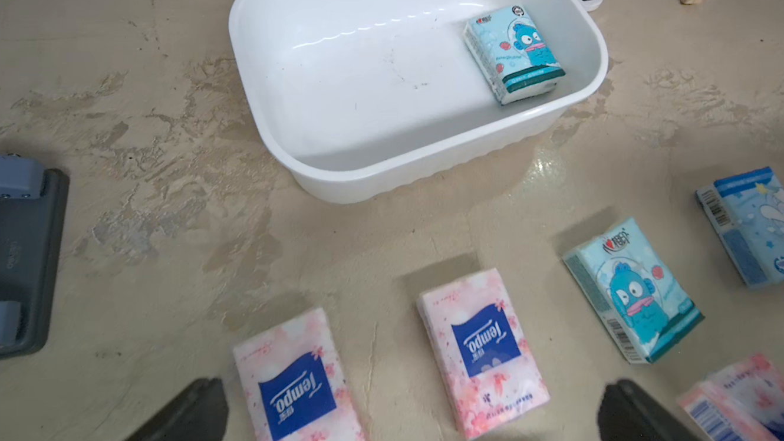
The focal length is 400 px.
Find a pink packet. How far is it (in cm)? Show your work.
Location: (299, 399)
Edge pixels: (253, 423), (348, 391)
Size in pixels = √((348 − 253)² + (423 − 391)²) = 100 px
Real size ≈ 4.7 cm
Distance = focal length × real size ÷ size in pixels = 400 × 4.7 ÷ 100 = 18.8 cm
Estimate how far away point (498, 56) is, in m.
0.311
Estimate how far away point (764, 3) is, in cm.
42.1
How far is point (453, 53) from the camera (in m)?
0.338
